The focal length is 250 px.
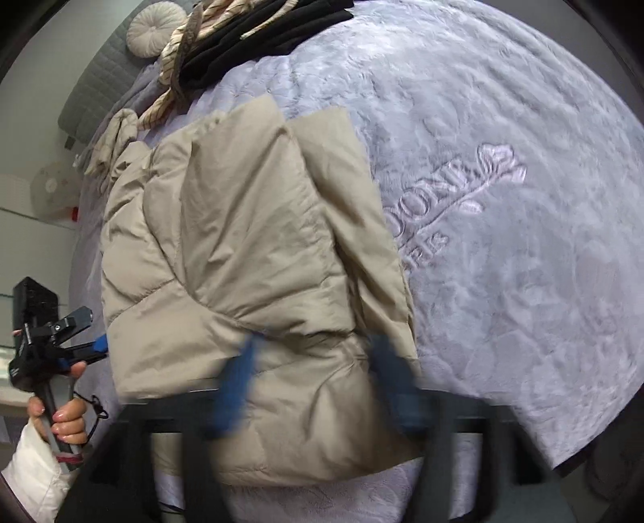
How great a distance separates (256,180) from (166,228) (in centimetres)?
7.3

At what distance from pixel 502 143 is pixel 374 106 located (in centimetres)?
12.8

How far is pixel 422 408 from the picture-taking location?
0.217 ft

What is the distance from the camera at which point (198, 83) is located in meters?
0.356

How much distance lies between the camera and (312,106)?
0.209 metres

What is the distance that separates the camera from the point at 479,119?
0.532 ft

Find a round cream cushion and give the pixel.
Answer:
(155, 28)

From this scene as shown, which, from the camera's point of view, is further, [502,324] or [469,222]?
[469,222]

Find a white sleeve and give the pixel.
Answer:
(31, 471)

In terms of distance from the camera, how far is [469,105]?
0.162 metres

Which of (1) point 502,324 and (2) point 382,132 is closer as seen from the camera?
(1) point 502,324

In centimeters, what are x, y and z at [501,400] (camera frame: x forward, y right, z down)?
(11.2, 12.0, 8.1)

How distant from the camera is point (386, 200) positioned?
0.647 feet

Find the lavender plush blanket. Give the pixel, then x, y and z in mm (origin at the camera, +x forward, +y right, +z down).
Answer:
(523, 281), at (132, 150, 5)

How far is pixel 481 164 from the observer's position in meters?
0.165

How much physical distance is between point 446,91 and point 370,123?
94mm

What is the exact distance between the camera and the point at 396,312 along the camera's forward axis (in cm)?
11.4

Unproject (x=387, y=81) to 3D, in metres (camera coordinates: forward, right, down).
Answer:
(0.190, 0.074, -0.201)

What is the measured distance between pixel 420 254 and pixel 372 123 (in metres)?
0.130

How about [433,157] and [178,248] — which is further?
[433,157]
